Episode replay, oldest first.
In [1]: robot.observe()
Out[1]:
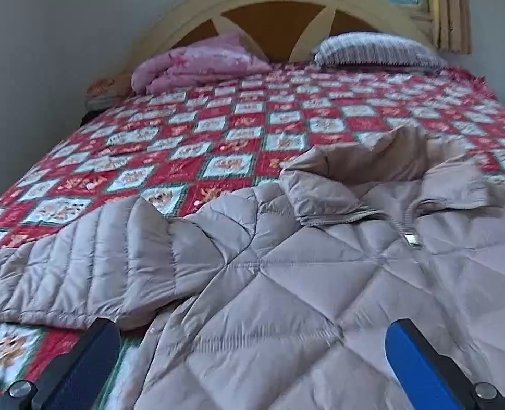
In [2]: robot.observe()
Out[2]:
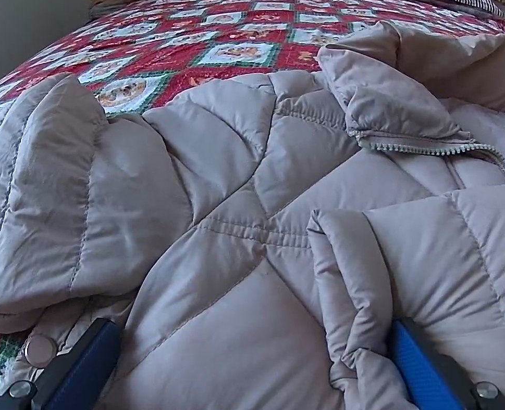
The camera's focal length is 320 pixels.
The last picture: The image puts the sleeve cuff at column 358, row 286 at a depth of 0.10 meters.
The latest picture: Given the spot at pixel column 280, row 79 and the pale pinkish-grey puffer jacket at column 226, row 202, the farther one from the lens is the spot at pixel column 280, row 79.
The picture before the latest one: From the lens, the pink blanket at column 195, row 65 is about 1.27 meters away.
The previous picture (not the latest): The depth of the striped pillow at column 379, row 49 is 1.25 meters.
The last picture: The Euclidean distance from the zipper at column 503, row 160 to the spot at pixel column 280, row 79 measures 0.16 meters.
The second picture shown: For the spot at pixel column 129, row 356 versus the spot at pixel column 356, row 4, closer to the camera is the spot at pixel column 129, row 356.
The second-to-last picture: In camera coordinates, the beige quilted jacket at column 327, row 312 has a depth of 0.23 meters.
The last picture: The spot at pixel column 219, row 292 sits 0.11 meters from the camera.
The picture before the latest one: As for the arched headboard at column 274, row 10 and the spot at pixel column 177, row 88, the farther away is the arched headboard at column 274, row 10.
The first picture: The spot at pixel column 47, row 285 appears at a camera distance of 0.30 meters.
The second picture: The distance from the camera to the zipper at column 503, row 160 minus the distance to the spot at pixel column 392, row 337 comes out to 0.07 meters.
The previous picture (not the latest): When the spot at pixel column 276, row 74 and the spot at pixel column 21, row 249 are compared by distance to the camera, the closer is the spot at pixel column 21, row 249.
